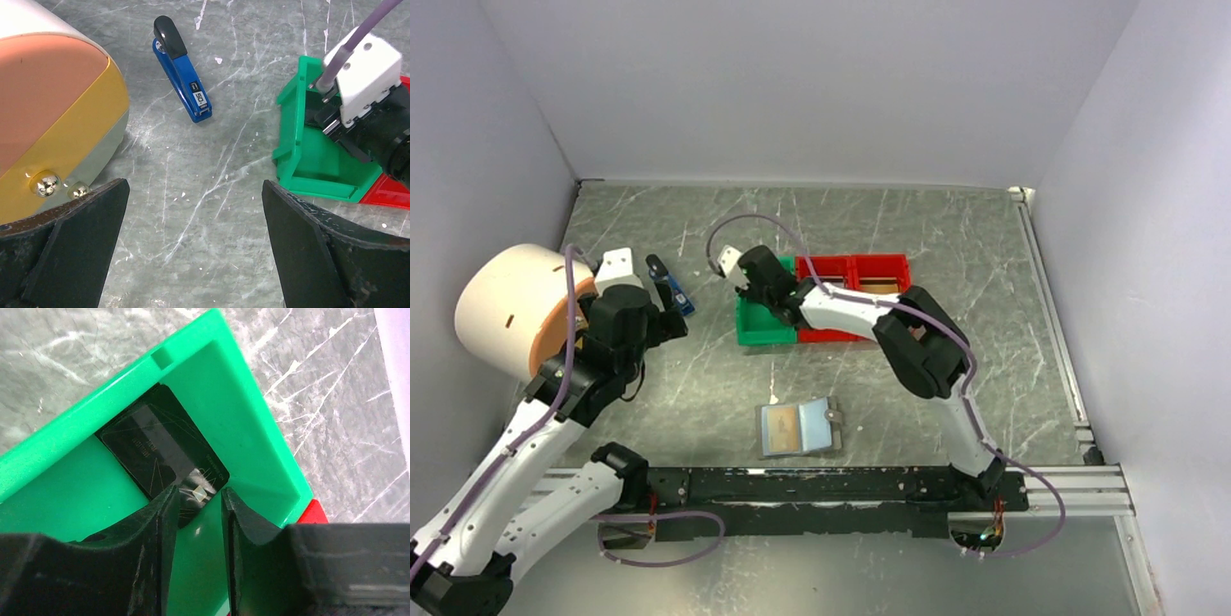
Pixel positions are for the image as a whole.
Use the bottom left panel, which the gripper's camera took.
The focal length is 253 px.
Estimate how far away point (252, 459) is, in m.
0.155
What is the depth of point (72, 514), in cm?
15.4
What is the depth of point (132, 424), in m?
0.155
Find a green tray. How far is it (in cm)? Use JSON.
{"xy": [256, 436], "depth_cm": 13.5}
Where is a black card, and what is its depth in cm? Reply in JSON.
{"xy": [163, 459], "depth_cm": 16.9}
